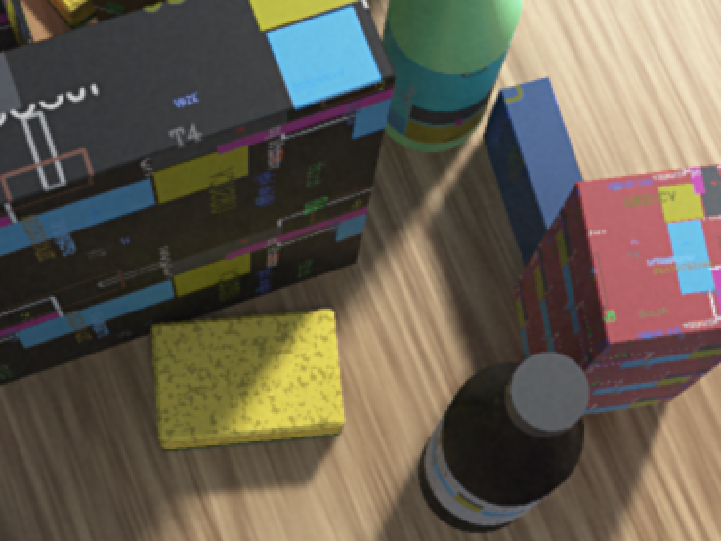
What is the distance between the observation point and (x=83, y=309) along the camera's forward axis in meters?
0.789

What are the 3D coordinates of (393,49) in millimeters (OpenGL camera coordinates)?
(16, 106, -817)

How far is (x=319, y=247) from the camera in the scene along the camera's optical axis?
2.748 feet

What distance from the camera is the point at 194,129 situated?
2.042 ft

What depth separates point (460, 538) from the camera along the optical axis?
0.867 m

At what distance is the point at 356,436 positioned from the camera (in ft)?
2.878

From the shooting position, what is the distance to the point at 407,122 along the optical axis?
882 mm

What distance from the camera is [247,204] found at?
0.722m

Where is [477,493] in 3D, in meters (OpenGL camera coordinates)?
(0.051, -0.096, -0.746)

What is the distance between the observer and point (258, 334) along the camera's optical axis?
0.855 metres

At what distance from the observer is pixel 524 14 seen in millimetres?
940
